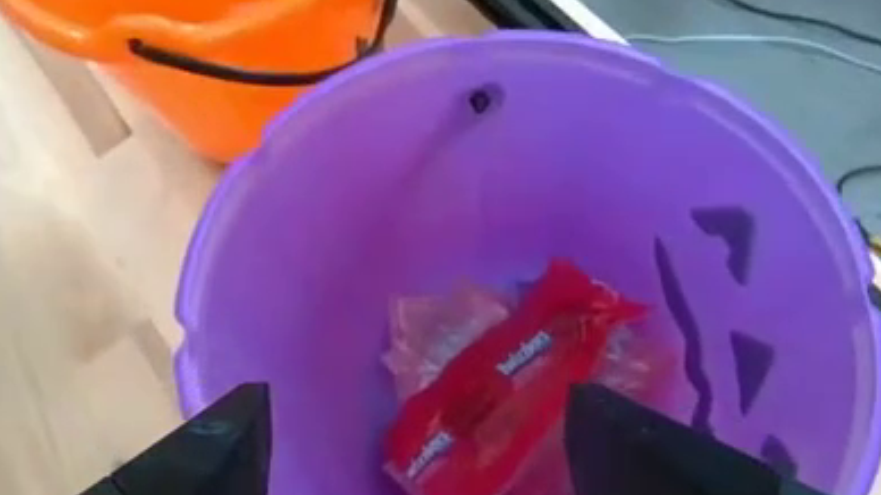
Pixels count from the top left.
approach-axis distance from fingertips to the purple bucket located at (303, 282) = 152 millimetres
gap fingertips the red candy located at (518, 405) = 187 millimetres
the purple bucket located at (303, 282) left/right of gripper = left
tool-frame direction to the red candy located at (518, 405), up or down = down
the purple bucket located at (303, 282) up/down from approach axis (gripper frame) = down 32 millimetres
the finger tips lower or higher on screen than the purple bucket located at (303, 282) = lower
